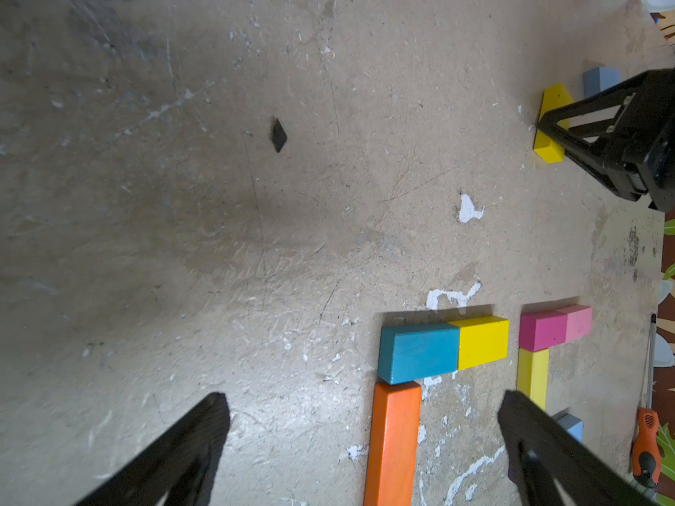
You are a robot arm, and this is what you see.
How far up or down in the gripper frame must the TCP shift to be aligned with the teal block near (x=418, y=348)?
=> 48 mm down
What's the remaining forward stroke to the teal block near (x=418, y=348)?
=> About 74 mm
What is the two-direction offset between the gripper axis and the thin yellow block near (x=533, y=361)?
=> 152 mm to the right; 117 mm down
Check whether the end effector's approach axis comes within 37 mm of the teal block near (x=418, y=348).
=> No
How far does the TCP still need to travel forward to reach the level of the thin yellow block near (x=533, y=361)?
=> About 128 mm
